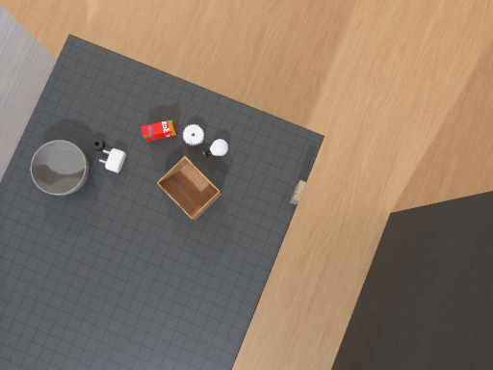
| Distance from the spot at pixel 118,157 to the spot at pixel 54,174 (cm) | 13 |
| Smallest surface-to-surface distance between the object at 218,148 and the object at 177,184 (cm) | 3 |
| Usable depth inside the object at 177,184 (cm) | 5 |
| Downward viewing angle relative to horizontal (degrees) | 84 |
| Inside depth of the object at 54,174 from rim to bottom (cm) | 4 |
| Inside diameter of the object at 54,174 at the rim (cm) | 10 |
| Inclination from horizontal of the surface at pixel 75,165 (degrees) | 0 |
